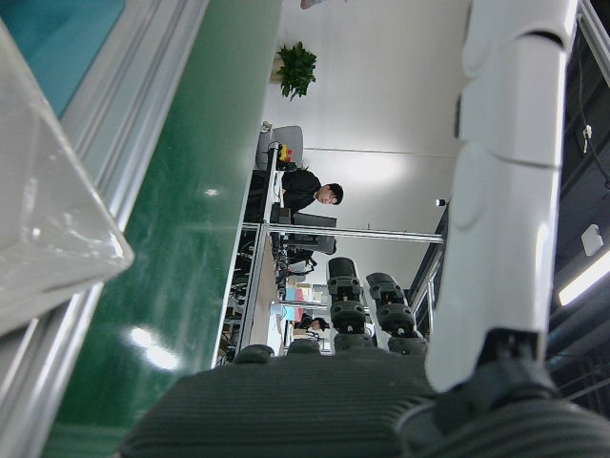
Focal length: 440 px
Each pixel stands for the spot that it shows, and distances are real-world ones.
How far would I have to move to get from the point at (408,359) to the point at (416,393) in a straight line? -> approx 1.6 cm
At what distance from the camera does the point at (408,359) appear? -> About 12.1 cm from the camera.
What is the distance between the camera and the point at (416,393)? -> Looks like 10.6 cm.
